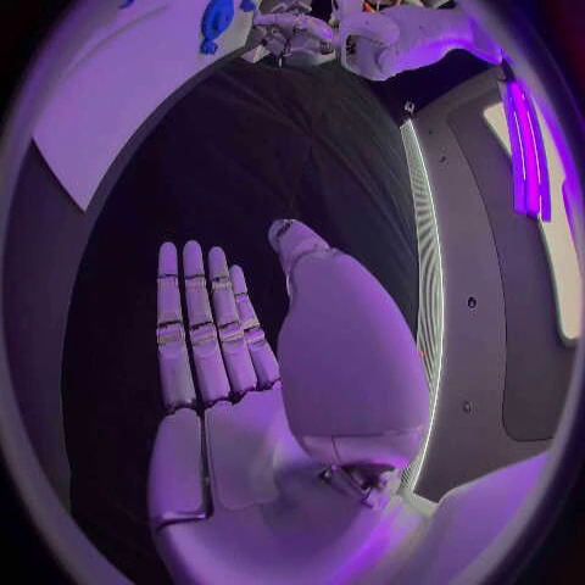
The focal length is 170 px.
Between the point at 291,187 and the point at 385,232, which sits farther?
the point at 385,232

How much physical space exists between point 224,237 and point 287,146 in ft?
1.60

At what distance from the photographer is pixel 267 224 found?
600 mm

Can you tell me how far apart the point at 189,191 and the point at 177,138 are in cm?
21.0

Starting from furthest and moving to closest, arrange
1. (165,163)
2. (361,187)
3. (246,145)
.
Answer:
(361,187), (246,145), (165,163)

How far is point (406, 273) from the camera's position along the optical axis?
1.20 metres

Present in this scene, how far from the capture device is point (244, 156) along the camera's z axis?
56.1 cm

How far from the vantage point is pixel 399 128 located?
173.2 centimetres

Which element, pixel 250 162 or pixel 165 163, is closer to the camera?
pixel 165 163

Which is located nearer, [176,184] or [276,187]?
[176,184]

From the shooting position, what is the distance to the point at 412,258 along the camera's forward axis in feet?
4.25

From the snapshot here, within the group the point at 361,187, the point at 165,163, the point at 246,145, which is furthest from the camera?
the point at 361,187

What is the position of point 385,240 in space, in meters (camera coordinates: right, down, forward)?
(0.705, -0.296, 1.050)

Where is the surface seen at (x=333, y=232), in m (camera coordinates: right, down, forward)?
(0.221, -0.236, 0.778)

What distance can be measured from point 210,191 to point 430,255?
1902mm

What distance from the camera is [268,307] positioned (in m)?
0.58

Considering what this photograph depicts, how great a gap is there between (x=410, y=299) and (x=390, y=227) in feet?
1.76

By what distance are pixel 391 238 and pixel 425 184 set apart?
1175mm

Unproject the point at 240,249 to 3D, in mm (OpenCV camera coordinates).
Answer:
(-166, -116, 542)

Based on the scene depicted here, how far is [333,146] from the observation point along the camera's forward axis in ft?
2.80

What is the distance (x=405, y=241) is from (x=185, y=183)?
1.63 m

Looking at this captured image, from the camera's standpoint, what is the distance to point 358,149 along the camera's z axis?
1010mm

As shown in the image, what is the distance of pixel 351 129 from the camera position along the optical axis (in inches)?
39.38
